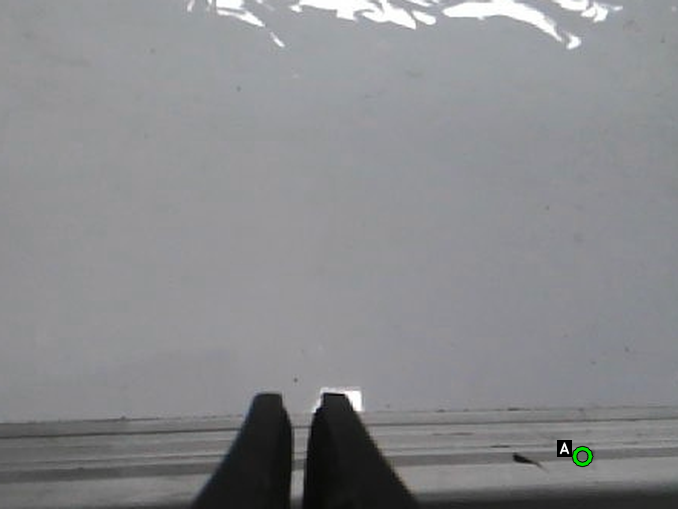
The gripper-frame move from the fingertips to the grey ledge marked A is 7 centimetres right, 5 centimetres down and 6 centimetres forward.
